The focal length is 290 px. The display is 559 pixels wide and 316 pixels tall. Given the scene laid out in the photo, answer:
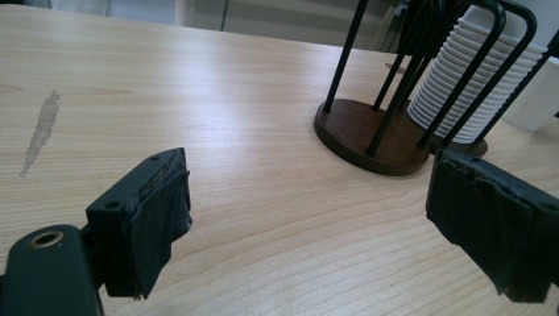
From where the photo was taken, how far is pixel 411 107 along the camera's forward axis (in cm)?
30.8

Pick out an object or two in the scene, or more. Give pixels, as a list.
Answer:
- dark two-ring cup holder [368,134]

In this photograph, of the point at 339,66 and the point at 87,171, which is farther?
the point at 339,66

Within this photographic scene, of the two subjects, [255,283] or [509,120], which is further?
[509,120]

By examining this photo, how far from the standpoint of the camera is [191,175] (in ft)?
0.59

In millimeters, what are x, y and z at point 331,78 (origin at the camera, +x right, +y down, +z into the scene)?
(69, -106, 378)

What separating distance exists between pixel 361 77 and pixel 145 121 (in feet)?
1.03

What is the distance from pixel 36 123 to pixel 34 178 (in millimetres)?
53

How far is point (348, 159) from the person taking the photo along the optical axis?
23.2 cm

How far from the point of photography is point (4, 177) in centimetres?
14.7

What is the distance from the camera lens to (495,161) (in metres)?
0.30

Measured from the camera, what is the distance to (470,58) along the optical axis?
0.819 feet

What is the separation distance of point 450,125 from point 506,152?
11.9 cm

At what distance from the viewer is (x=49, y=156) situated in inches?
6.46

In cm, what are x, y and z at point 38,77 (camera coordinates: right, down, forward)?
(-18.7, -6.3, 22.0)

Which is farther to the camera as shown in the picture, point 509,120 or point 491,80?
point 509,120

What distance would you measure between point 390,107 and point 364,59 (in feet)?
1.07

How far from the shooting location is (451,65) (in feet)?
0.87
